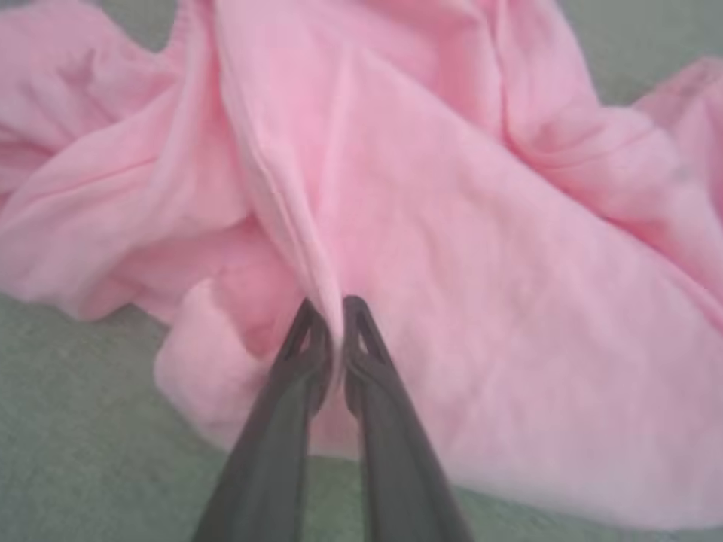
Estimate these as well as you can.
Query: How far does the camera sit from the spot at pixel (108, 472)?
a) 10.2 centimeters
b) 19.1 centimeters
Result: a)
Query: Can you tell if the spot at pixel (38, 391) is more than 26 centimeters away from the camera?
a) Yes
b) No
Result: b)
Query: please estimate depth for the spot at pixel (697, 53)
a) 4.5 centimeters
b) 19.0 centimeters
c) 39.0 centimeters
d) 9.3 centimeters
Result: b)
